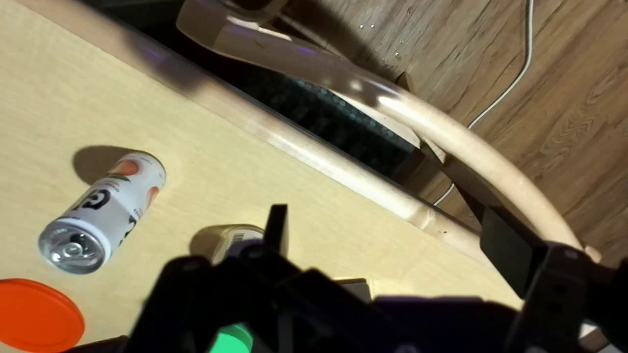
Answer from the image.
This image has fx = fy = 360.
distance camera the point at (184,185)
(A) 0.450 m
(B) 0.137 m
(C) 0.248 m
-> (A)
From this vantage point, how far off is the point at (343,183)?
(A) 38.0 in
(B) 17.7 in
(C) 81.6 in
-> (B)
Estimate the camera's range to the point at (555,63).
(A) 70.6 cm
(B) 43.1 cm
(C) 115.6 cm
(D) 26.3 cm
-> (C)
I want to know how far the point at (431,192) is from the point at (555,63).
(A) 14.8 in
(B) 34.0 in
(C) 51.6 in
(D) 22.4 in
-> (D)
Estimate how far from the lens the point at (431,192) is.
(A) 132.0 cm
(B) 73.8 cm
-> (A)
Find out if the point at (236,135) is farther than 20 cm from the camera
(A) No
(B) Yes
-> (B)
